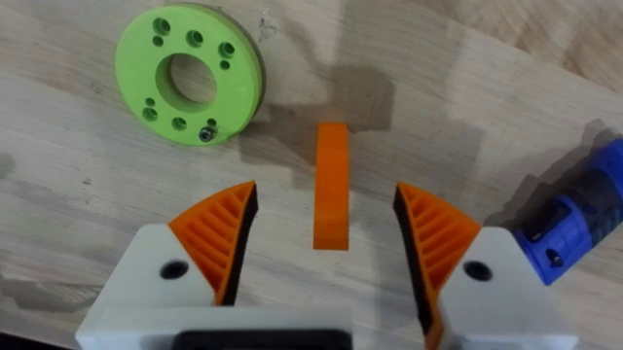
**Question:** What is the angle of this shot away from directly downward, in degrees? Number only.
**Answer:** 31

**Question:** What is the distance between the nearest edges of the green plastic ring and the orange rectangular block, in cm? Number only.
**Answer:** 4

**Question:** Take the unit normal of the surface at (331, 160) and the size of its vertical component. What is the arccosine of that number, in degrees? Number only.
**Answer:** 73

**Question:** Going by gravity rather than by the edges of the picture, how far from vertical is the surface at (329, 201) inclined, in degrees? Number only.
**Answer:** 40

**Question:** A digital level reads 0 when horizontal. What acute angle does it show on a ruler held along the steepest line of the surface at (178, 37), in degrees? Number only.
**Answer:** 0

